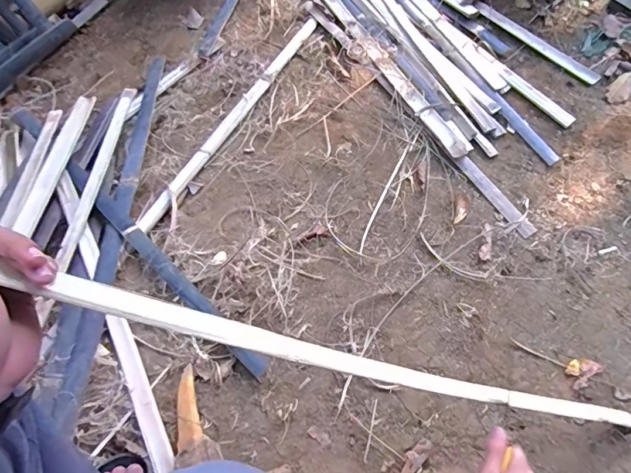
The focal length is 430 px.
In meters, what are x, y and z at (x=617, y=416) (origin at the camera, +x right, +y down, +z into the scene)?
(0.454, 0.270, 0.631)

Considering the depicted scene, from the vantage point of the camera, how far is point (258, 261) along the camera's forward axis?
31.41 inches

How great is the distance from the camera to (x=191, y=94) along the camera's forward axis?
109.9cm

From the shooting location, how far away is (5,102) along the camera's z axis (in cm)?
111.0

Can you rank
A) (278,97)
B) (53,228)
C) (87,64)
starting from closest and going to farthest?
1. (53,228)
2. (278,97)
3. (87,64)

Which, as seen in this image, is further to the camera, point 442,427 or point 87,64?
point 87,64

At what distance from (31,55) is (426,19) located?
3.358 feet

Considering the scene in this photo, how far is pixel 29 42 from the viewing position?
3.745 ft

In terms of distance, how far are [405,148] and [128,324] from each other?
645mm

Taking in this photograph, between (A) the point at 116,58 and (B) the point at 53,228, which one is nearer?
(B) the point at 53,228

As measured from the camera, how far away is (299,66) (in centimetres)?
110.9

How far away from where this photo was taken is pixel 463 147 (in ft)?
2.965

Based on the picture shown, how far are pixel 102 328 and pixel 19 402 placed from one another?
0.469 metres

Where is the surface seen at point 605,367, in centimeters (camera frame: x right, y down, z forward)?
(47.9, 21.7, 69.1)

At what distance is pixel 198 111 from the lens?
1.058m

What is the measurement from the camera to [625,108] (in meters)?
0.953

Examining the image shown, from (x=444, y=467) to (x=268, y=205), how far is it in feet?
1.825

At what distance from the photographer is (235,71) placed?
3.652 feet

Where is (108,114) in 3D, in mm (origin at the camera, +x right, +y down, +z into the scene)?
(-478, -285, 1031)

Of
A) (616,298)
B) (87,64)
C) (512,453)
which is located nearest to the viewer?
(512,453)

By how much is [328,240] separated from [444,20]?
70.3 centimetres

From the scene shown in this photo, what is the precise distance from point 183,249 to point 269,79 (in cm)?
50.4

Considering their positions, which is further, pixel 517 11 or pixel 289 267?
pixel 517 11
